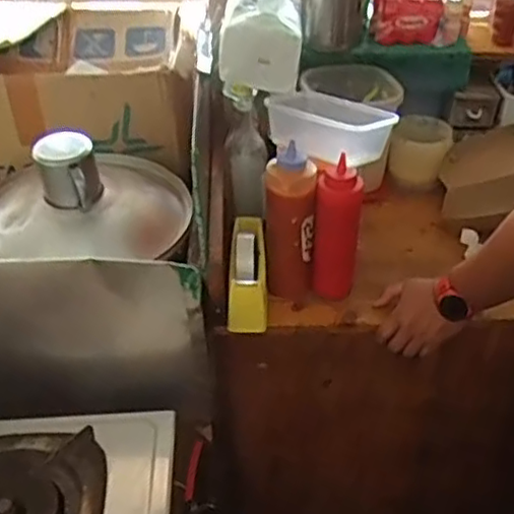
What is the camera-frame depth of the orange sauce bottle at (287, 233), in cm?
95.7
